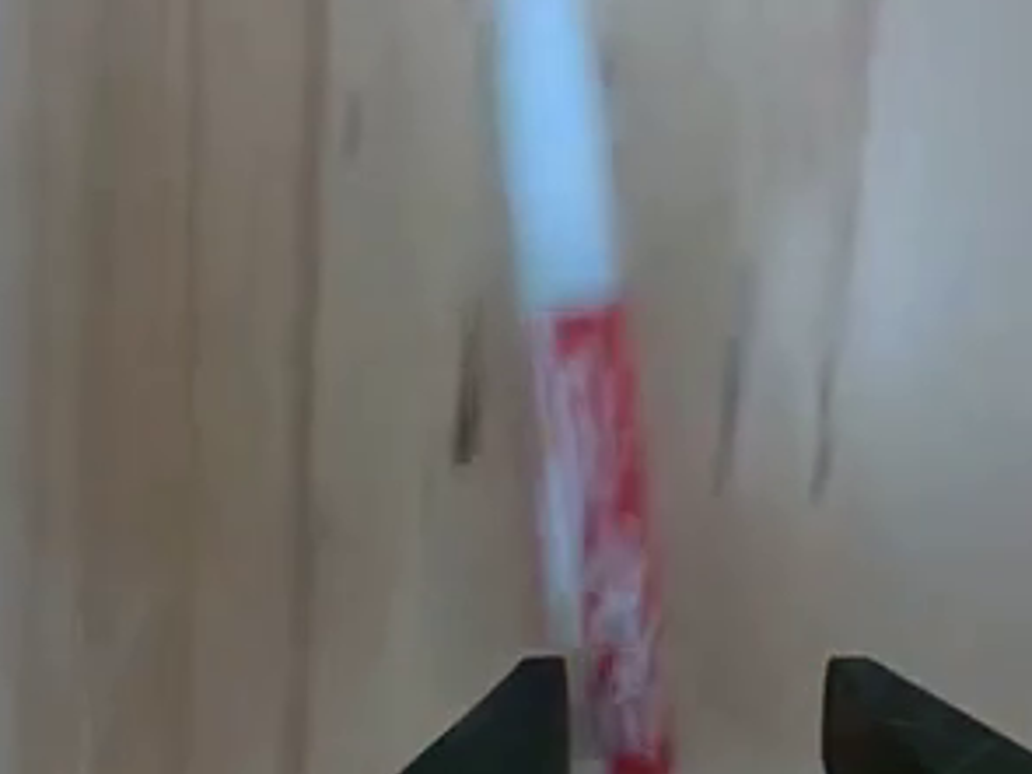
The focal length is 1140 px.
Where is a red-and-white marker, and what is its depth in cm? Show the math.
Location: (596, 541)
Edges: (542, 552), (650, 540)
Apparent span = √((650 − 542)² + (552 − 540)²) = 109 px
True span ≈ 1.1 cm
Distance from the camera = focal length × true span / apparent span = 1140 × 1.1 / 109 = 11.5 cm
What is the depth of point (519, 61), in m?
0.109
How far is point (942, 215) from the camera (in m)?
0.115
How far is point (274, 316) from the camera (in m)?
0.114
